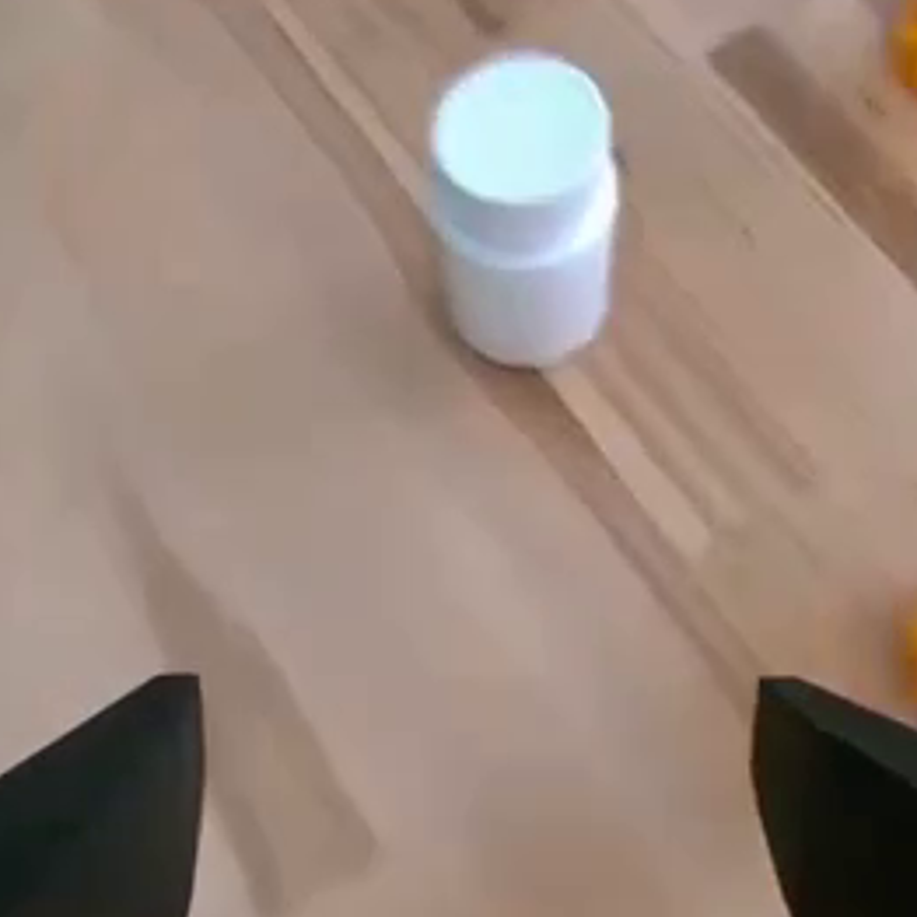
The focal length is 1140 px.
### For my lab report, what is the width of the white bottle at x=519, y=131? I need it in cm.
I'd say 3.9 cm.

### Depth of the white bottle at x=519, y=131 from the viewer? I need it in cm.
Its depth is about 22.7 cm.

